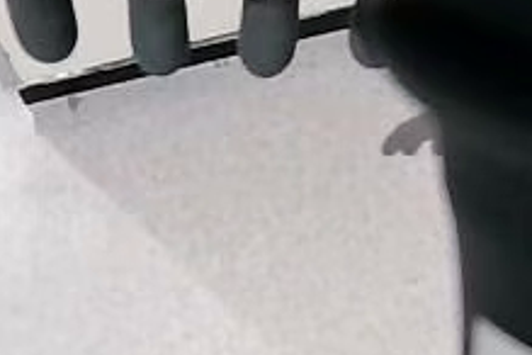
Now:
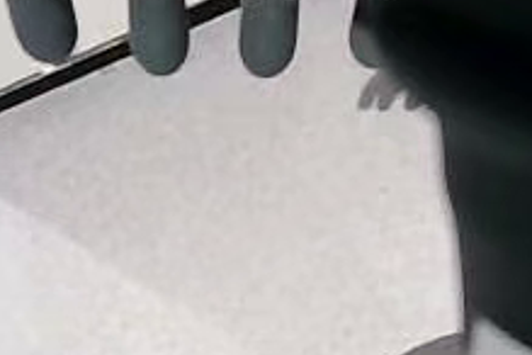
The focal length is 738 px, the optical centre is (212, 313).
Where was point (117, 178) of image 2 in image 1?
[211, 179]
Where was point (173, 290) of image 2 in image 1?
[249, 309]
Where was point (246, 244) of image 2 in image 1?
[336, 275]
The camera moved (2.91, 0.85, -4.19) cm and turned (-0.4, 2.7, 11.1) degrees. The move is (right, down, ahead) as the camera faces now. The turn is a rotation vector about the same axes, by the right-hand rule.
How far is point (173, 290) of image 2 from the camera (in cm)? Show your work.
Same point in image 1: (249, 309)
Lens distortion: small
Corrected for the turn = (249, 309) rotated by (0.4, -2.7, -11.1) degrees = (212, 300)
Disparity in x = 212 - 173 = 39 px
Pixels from centre = 212 - 212 = 0 px
Depth = (focal length * move right - pixels from centre * move ahead) / disparity = (738 * 2.91 - 0 * (-4.19)) / 39 = (2147.58 - 0) / 39 = 2147.58 / 39 = 55.1 cm
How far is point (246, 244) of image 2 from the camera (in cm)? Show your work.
Same point in image 1: (336, 275)
Lens distortion: small
Corrected for the turn = (336, 275) rotated by (0.4, -2.7, -11.1) degrees = (291, 250)
Disparity in x = 291 - 246 = 45 px
Pixels from centre = 291 - 212 = 79 px
Depth = (focal length * move right - pixels from centre * move ahead) / disparity = (738 * 2.91 - 79 * (-4.19)) / 45 = (2147.58 - (-331.01)) / 45 = 2478.59 / 45 = 55.1 cm
